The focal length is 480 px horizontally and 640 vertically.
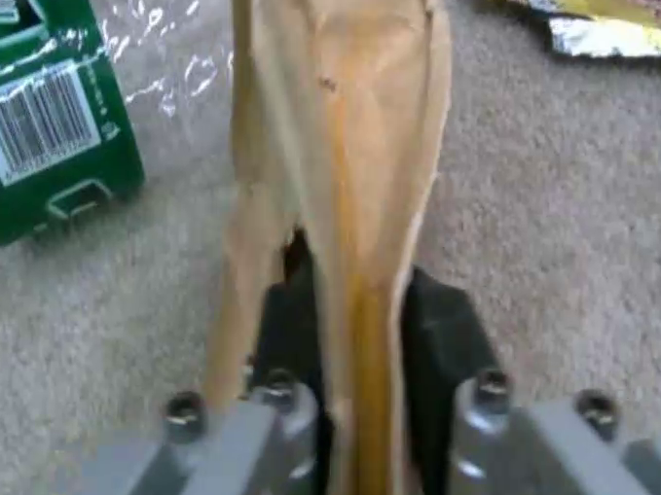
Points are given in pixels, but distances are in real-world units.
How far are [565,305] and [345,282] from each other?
107 mm

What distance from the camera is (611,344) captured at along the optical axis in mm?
171

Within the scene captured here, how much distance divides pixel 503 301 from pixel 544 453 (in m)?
0.11

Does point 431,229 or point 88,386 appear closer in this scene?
point 88,386

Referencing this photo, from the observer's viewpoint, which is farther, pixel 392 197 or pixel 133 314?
pixel 133 314

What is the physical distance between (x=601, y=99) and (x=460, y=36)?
6.6 centimetres

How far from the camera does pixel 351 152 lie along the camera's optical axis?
12.5 centimetres

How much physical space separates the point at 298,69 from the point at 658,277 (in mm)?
150

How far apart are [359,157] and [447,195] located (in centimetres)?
8.1

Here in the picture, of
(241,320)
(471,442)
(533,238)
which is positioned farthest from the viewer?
(533,238)

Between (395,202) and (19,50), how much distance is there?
12.3cm

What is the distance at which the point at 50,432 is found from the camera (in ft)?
0.51

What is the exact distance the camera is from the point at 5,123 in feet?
0.48

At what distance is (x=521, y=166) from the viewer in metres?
0.20

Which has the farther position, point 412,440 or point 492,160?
point 492,160

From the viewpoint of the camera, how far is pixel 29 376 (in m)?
0.17

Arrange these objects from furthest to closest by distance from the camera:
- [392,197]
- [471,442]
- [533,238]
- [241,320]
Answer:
1. [533,238]
2. [241,320]
3. [392,197]
4. [471,442]

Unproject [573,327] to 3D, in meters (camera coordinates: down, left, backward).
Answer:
(0.022, -0.089, -0.174)

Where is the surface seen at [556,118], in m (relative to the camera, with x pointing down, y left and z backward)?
(-0.043, -0.100, -0.213)

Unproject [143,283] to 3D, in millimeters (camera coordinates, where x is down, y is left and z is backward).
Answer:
(11, 72, -180)

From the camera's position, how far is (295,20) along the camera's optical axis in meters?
0.13

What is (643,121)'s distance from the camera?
0.21m

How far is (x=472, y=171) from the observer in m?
0.20
